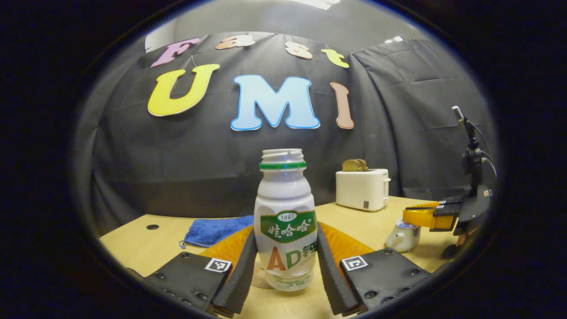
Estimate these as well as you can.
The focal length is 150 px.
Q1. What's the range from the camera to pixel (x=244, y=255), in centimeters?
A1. It's about 7.8 centimeters away.

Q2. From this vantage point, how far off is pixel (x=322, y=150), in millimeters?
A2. Maybe 633 millimeters.

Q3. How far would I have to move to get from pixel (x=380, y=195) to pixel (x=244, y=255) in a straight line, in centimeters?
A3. 52.3 centimeters

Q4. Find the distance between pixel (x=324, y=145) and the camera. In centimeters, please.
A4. Somewhere near 63.9 centimeters.

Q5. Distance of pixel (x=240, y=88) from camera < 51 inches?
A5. yes

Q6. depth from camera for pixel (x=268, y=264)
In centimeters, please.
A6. The depth is 10.0 centimeters.

